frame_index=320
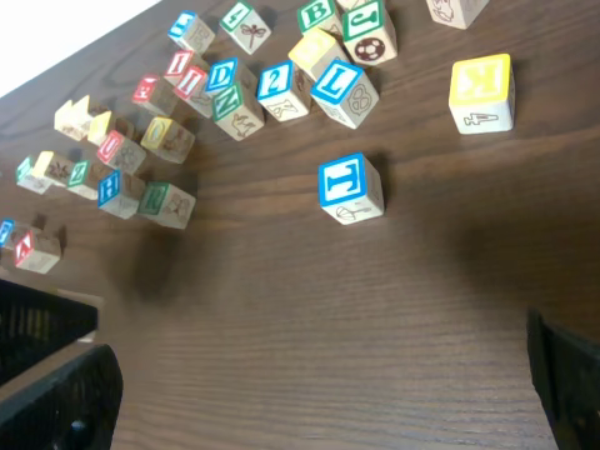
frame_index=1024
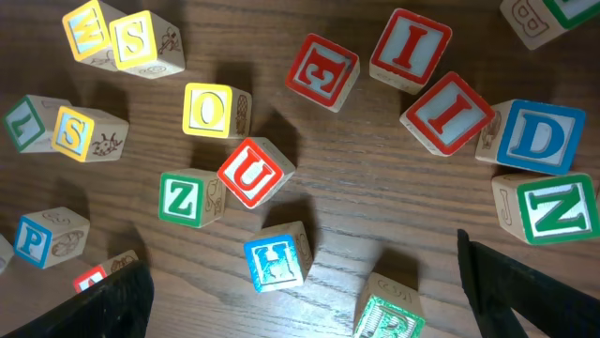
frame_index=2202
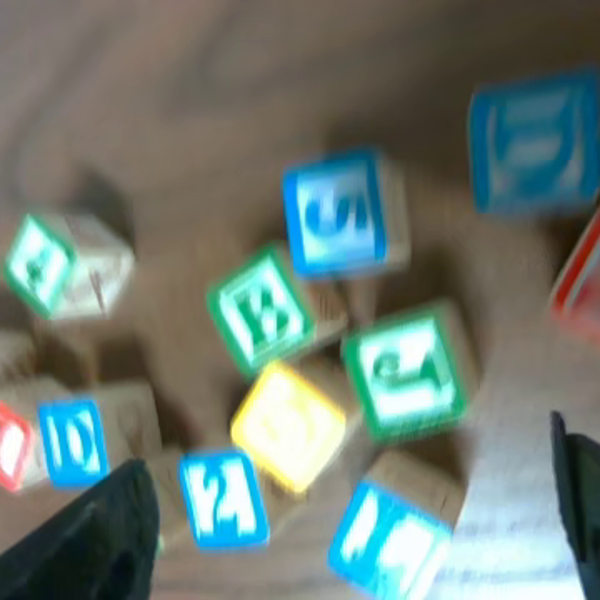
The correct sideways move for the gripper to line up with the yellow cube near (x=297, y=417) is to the left.
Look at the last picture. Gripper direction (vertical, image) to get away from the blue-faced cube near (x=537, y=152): down.
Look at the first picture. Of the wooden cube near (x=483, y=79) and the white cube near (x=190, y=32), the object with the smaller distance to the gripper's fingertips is the wooden cube.
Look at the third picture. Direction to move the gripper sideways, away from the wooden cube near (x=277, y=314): right.
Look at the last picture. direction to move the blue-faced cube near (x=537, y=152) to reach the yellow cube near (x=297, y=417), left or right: left
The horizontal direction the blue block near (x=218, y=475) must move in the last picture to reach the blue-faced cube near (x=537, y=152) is right.
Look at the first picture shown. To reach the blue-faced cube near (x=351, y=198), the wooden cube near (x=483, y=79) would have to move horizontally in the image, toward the left.
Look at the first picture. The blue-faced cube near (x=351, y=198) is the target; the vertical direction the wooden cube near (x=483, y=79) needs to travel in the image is down.
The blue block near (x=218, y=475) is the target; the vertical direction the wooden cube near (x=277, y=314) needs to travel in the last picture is down.
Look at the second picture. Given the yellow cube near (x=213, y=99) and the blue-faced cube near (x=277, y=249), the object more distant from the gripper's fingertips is the yellow cube.
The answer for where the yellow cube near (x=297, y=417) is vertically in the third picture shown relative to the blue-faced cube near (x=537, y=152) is down.
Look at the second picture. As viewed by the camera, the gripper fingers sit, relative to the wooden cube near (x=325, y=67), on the left.
